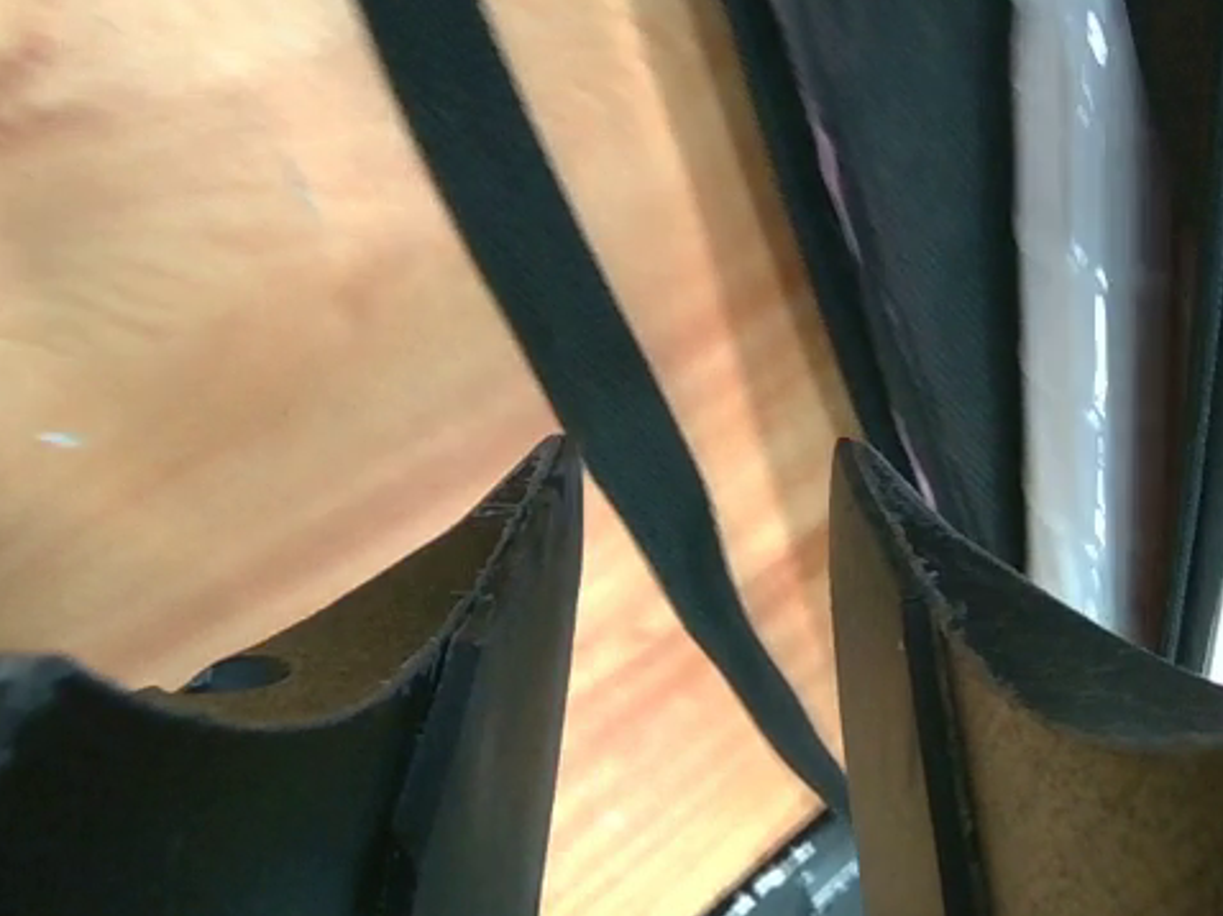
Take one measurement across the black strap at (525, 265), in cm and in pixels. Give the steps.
Physical span ≈ 1.8 cm
Opposite edges: (486, 283), (584, 239)
Span in pixels = sqrt((584 - 486)^2 + (283 - 239)^2) = 107 px
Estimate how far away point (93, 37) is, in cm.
14.0
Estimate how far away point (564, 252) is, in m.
0.19
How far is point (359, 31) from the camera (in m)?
0.16
